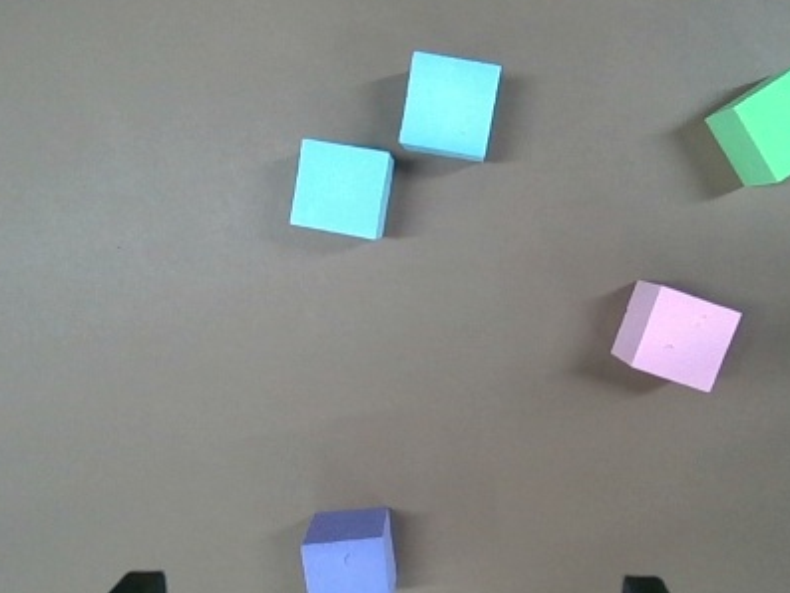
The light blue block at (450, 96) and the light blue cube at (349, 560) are 33.5 centimeters apart.
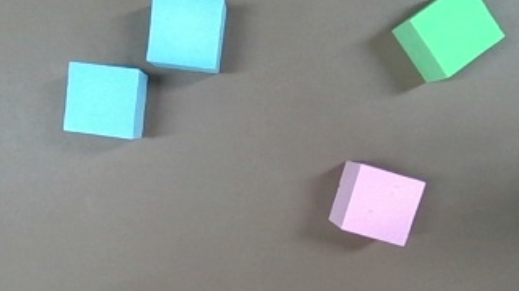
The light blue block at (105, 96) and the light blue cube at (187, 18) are 9.5 centimeters apart.
